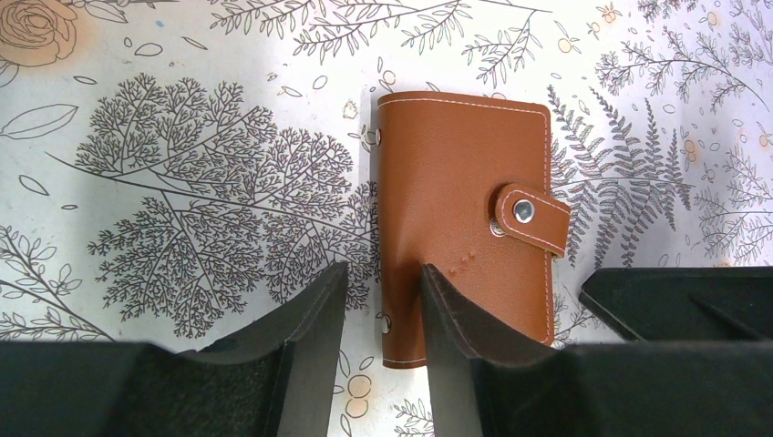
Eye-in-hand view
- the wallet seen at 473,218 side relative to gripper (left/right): Right
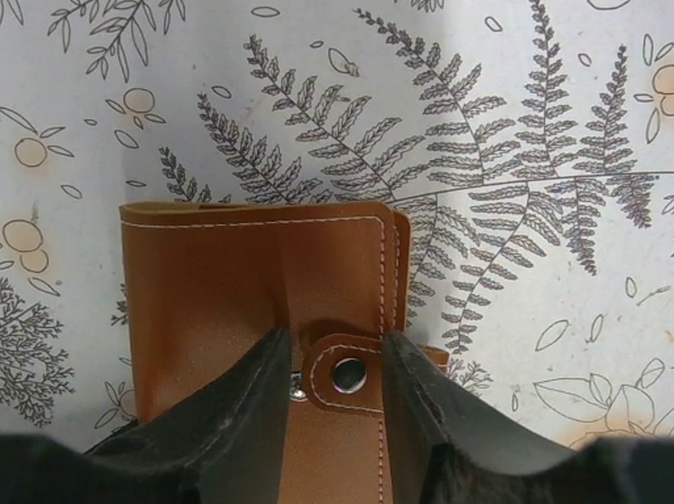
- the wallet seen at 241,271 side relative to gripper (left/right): Left
